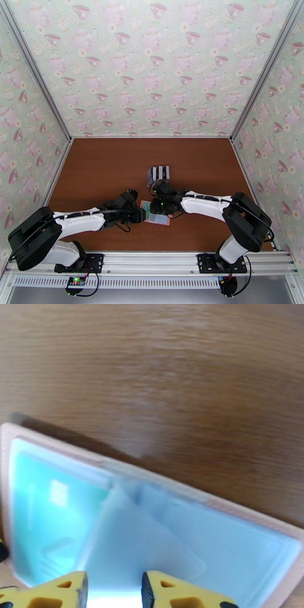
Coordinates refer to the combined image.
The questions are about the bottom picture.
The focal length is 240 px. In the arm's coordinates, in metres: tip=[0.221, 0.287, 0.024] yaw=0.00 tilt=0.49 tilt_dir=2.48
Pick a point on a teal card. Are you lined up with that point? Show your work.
Teal card: pixel (48, 506)
Spot straight below the gripper: (138, 559)
Offset right in the image ≈ -0.046 m
Offset up in the image ≈ 0.019 m
Image right, in the arm's axes = (cos(yaw), sin(yaw)) = (cos(0.00), sin(0.00)) = (1.000, 0.000)
Image up, in the arm's axes = (-sin(yaw), cos(yaw)) = (0.000, 1.000)
Move = offset right × image right + offset up × image up = -0.046 × (1.000, 0.000) + 0.019 × (0.000, 1.000) = (-0.046, 0.019) m
Target = tip + move = (0.221, 0.287) + (-0.046, 0.019) = (0.175, 0.306) m
Length of the move = √((-0.046)² + 0.019²) = 0.050 m
Lined up (within 0.02 m)? 0.050 ≥ 0.02, so no
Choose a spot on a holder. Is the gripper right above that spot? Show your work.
Holder: pixel (5, 466)
Spot straight below the gripper: (138, 559)
Offset right in the image ≈ -0.079 m
Offset up in the image ≈ 0.036 m
Image right, in the arm's axes = (cos(yaw), sin(yaw)) = (cos(0.00), sin(0.00)) = (1.000, 0.000)
Image up, in the arm's axes = (-sin(yaw), cos(yaw)) = (0.000, 1.000)
Move = offset right × image right + offset up × image up = -0.079 × (1.000, 0.000) + 0.036 × (0.000, 1.000) = (-0.079, 0.036) m
Target = tip + move = (0.221, 0.287) + (-0.079, 0.036) = (0.142, 0.323) m
Length of the move = √((-0.079)² + 0.036²) = 0.087 m
Lined up (within 0.02 m)? 0.087 ≥ 0.02, so no
